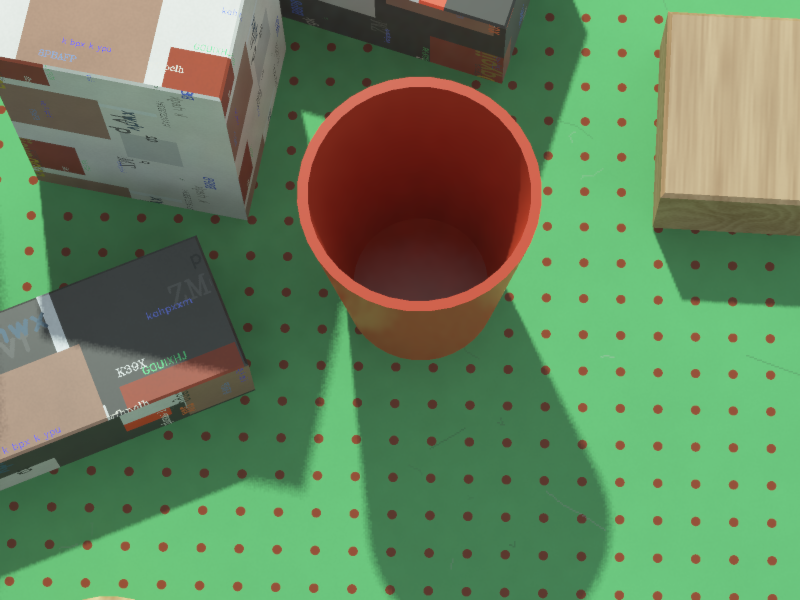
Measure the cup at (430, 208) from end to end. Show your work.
True size ≈ 6.9 cm
Edges: (324, 270), (532, 149)
Size in pixels = sqrt((532 - 324)^2 + (270 - 149)^2) = 241 px
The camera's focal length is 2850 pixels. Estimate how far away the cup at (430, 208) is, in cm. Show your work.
Depth = focal length * true size / size in pixels = 2850 * 6.9 / 241 = 81.6 cm
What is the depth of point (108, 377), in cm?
86.5
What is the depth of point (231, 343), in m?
0.867
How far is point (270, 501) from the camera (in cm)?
89.1
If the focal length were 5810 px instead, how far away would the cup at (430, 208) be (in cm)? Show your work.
Depth = focal length * true size / size in pixels = 5810 * 6.9 / 241 = 166.3 cm
